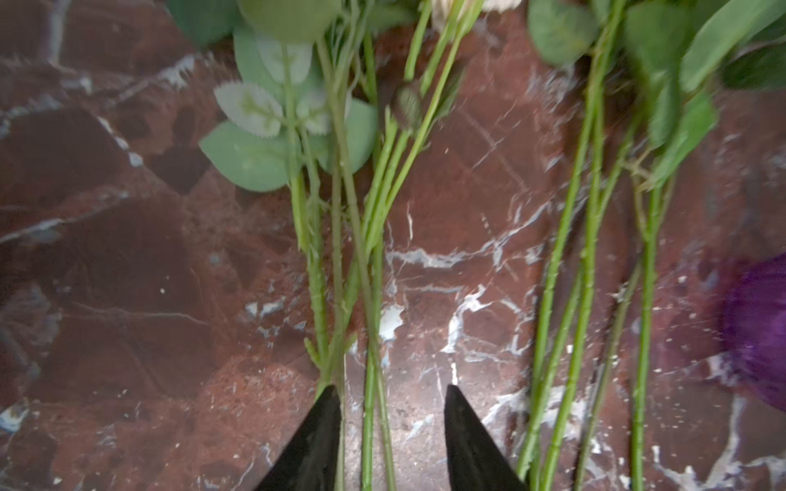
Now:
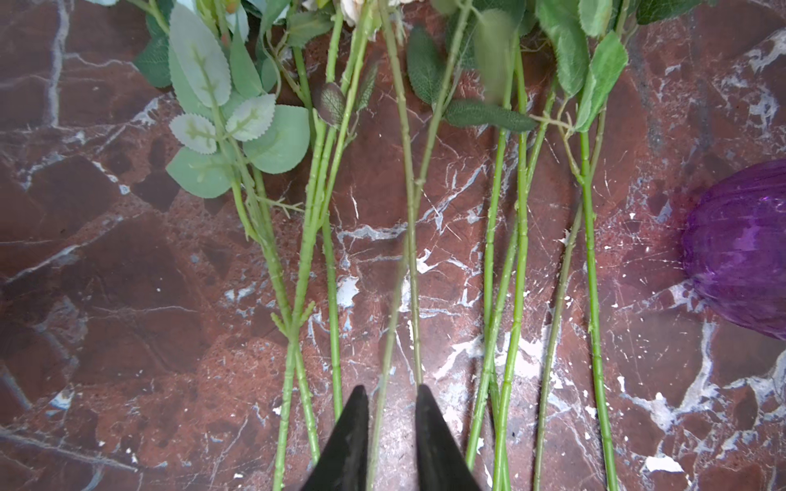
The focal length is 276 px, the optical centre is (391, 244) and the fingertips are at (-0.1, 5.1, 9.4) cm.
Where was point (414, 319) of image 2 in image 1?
[459, 362]
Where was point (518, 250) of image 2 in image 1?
[581, 301]
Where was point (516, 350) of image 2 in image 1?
[567, 411]
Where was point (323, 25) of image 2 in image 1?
[404, 13]
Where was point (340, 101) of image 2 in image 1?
[417, 104]
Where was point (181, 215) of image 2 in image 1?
[204, 203]
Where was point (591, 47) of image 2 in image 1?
[683, 101]
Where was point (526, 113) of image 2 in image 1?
[598, 156]
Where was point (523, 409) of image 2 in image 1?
[559, 473]
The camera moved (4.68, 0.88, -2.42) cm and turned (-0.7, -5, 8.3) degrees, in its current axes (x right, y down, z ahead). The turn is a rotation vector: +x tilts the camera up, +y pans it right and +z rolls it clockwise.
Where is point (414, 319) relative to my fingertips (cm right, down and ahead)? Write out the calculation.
Match in image 1: (459, 362)
Lens distortion: small
With the camera's turn undone = (459, 362) rotated by (0.7, 5, -8.3) degrees = (501, 348)
Disparity in x = 501 - 414 = 87 px
Pixels from centre = 501 - 391 = 110 px
Depth = (focal length * move right - pixels from centre * move ahead) / disparity = (276 * 4.68 - 110 * (-2.42)) / 87 = (1291.68 - (-266.2)) / 87 = 1557.88 / 87 = 17.9 cm
Right of the camera: about 1.5 cm
Down from the camera: about 4.6 cm
Offset = (right, down, depth) - fingertips = (1.5, 4.6, 17.9) - (-0.1, 5.1, 9.4) = (1.6, -0.5, 8.5) cm
Between the fingers? no
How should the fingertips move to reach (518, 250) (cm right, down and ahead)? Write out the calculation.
Match in image 1: (581, 301)
Lens distortion: small
With the camera's turn undone = (581, 301) rotated by (0.7, 5, -8.3) degrees = (625, 270)
Disparity in x = 625 - 518 = 107 px
Pixels from centre = 625 - 391 = 234 px
Depth = (focal length * move right - pixels from centre * move ahead) / disparity = (276 * 4.68 - 234 * (-2.42)) / 107 = (1291.68 - (-566.28)) / 107 = 1857.96 / 107 = 17.4 cm
Right of the camera = (x - centre x) * depth / focal length = (518 - 391) * 17.4 / 276 = 8.0 cm
Down from the camera = (y - centre y) * depth / focal length = (250 - 244) * 17.4 / 276 = 0.4 cm
Offset = (right, down, depth) - fingertips = (8.0, 0.4, 17.4) - (-0.1, 5.1, 9.4) = (8.1, -4.7, 8.0) cm
Between the fingers? no
